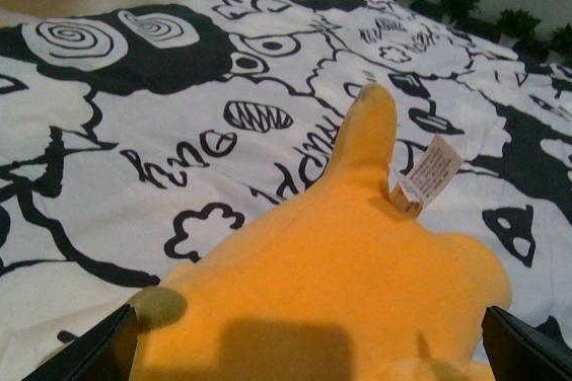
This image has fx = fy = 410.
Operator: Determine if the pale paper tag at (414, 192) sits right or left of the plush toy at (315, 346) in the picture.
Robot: right
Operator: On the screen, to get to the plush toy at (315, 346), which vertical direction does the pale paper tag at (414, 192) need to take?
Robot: down
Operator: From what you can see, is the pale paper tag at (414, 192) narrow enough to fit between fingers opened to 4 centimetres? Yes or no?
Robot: yes
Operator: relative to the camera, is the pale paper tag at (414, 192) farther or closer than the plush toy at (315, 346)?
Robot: farther
